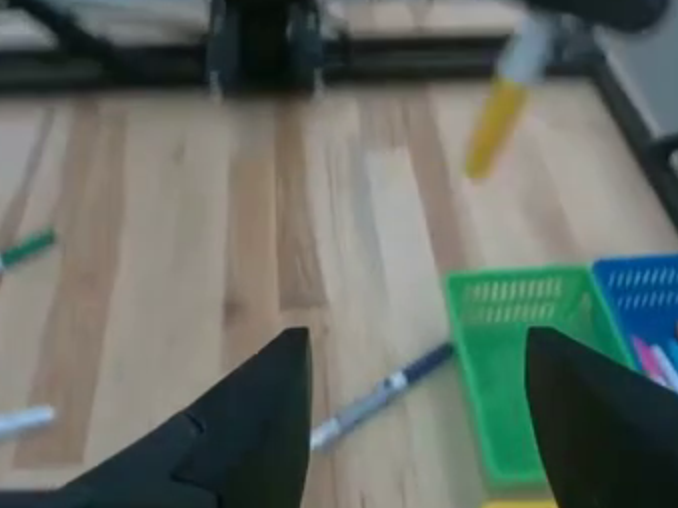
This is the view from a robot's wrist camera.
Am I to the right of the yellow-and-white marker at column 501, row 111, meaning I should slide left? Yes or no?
No
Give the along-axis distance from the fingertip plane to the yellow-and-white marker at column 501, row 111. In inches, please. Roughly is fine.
5 inches
